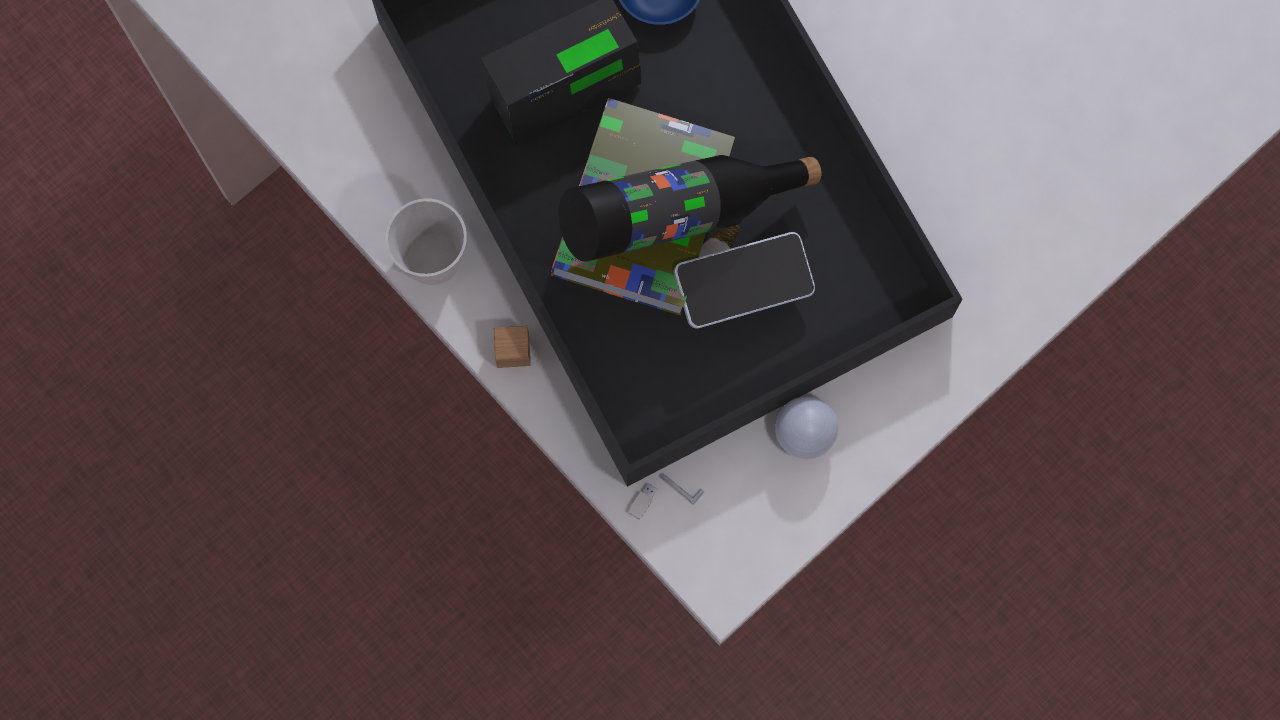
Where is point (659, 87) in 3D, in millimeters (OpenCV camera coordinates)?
(22, -304, 2400)

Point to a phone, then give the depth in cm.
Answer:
(744,279), 228.4 cm

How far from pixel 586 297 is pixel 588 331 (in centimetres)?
3.8

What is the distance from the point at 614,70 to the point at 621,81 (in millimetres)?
33

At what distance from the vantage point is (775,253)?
229.7cm

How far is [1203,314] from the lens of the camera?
10.794 feet

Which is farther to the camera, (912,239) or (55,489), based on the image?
(55,489)

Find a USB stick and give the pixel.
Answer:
(642, 501)

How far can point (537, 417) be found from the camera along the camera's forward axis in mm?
2314

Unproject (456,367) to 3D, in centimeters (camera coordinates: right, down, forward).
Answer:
(-27.9, 1.1, 327.1)

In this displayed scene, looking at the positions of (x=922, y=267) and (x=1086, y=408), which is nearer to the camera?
(x=922, y=267)

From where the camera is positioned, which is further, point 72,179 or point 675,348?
point 72,179

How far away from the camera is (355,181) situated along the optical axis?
2.377 meters

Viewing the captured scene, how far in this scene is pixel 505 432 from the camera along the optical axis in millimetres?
3247

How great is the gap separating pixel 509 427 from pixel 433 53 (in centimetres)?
95.1

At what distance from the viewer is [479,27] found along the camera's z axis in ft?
7.929

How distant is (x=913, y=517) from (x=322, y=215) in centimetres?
101.6

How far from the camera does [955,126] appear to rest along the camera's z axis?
2392mm

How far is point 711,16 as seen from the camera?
7.939ft
